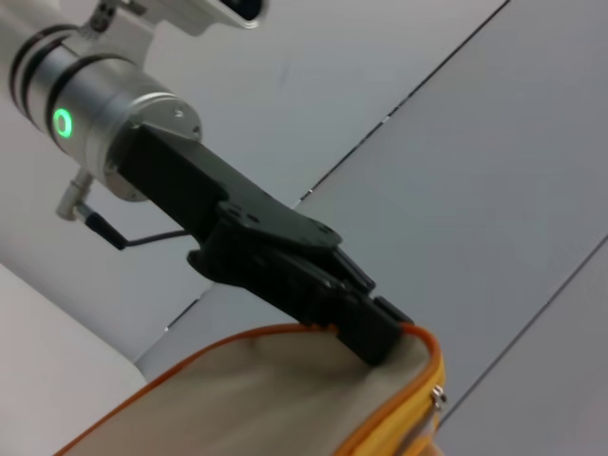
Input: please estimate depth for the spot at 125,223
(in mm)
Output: It's roughly 765 millimetres from the lens.
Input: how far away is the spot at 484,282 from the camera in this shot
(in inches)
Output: The spot at 484,282 sits about 25.6 inches away.
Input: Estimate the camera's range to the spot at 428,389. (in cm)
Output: 18.8 centimetres from the camera.
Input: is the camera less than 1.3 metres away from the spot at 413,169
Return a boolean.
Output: True
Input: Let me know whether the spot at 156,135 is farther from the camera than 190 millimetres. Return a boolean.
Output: True
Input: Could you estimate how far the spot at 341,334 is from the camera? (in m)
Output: The camera is 0.211 metres from the spot at 341,334.
